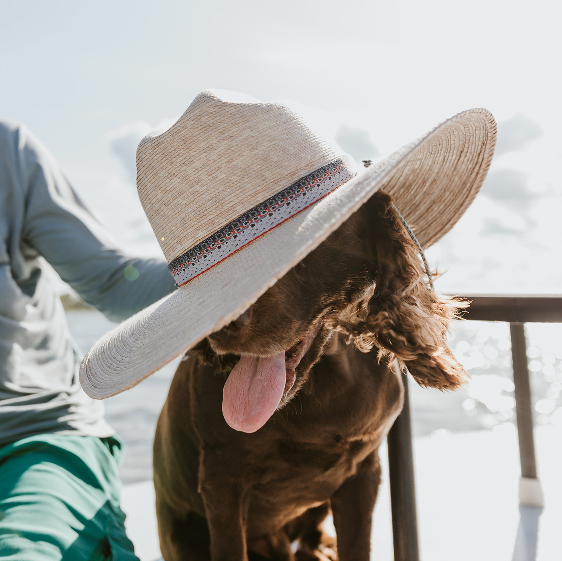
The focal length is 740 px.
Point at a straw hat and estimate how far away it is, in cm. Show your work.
Location: (265, 213)
Opposite edges: (80, 371), (484, 109)
Size in the image = sqrt((484 - 80)**2 + (371 - 109)**2) = 482 px
Real size ~ 42.0 cm
Distance from the camera = focal length * real size / size in the image = 740 * 42.0 / 482 = 64.5 cm
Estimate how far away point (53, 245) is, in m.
0.921
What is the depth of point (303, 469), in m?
0.798
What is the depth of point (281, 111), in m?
0.666
